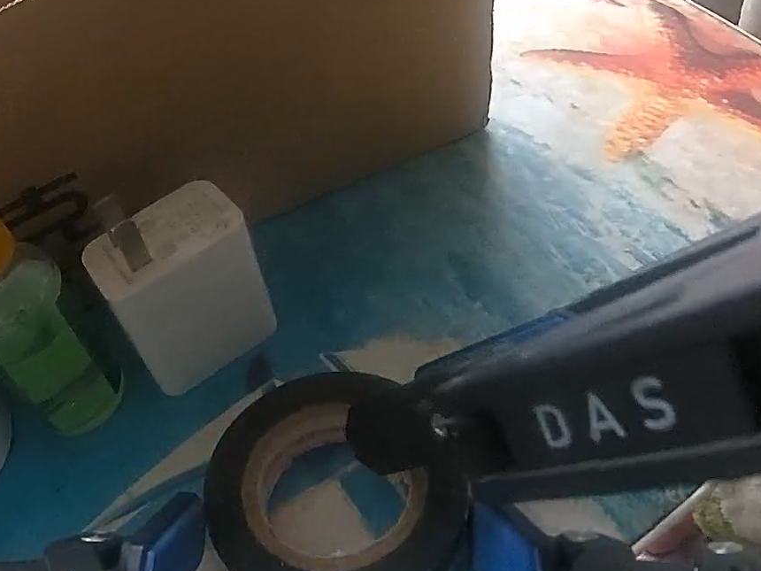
Q1. For the white charger at (185, 288) to end up at the black tape roll at (340, 527), does it shift right or left?
a: left b: right
A1. b: right

Q2. Going by the picture alone, is the black tape roll at (340, 527) up or down from the white charger at (185, 288)? Pick one.
a: up b: down
A2. b: down

Q3. what's the camera-frame offset from the white charger at (185, 288) to the green dropper bottle at (21, 323) (left/right, up/down, forward/back)?
a: 39 millimeters to the left / 10 millimeters down / 20 millimeters back b: 39 millimeters to the right / 10 millimeters down / 20 millimeters back
A3. a: 39 millimeters to the left / 10 millimeters down / 20 millimeters back

Q4. Using the black tape roll at (340, 527) as the anchor, say whether the open cardboard box at (154, 57) is right or left of it in the image.
a: right b: left
A4. b: left

